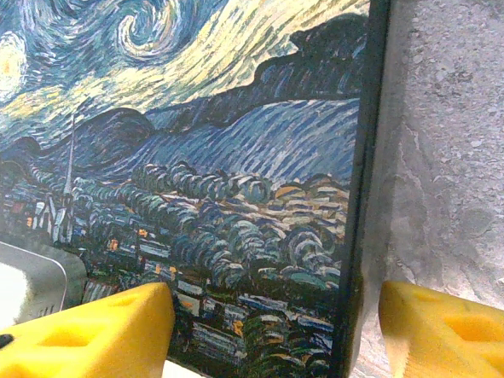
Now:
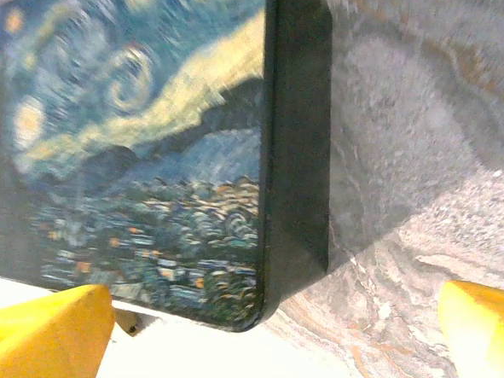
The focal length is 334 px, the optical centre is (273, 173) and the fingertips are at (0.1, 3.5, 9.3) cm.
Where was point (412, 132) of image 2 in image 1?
[496, 115]
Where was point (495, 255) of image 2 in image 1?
out of view
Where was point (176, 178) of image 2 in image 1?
[213, 166]
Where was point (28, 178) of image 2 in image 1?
[1, 141]
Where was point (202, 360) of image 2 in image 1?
out of view
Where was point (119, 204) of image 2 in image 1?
[124, 192]
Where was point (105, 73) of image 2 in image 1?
[113, 3]
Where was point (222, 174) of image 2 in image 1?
[287, 167]
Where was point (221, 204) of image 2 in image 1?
[282, 214]
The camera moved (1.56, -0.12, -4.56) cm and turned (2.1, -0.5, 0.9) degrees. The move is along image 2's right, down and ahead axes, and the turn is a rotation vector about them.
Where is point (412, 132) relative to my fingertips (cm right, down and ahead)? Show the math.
Same point in image 1: (496, 115)
Lens distortion: small
Without the rotation = (496, 115) rotated by (-2.1, 0.5, -0.9) degrees = (498, 124)
Disparity in x = 498 - 412 = 86 px
Pixels from centre = 498 - 273 = 225 px
Depth = (focal length * move right - pixels from centre * move ahead) / disparity = (334 * 1.56 - 225 * (-4.56)) / 86 = (521.04 - (-1026)) / 86 = 1547.04 / 86 = 18.0 cm
Right of the camera = (x - centre x) * depth / focal length = (412 - 273) * 18.0 / 334 = 7.5 cm
Down from the camera = (y - centre y) * depth / focal length = (132 - 173) * 18.0 / 334 = -2.2 cm
Offset = (right, down, depth) - fingertips = (7.5, -2.2, 18.0) - (0.1, 3.5, 9.3) = (7.4, -5.7, 8.7) cm
Between the fingers? no
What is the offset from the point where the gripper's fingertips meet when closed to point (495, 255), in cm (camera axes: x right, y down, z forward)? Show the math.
Same point in image 1: out of view, so can't triangulate
Depth ≈ 15.7 cm
Right of the camera ≈ 10.6 cm
Down from the camera ≈ 3.9 cm
Offset = (right, down, depth) - fingertips = (10.6, 3.9, 15.7) - (0.1, 3.5, 9.3) = (10.5, 0.4, 6.4) cm
Between the fingers? no
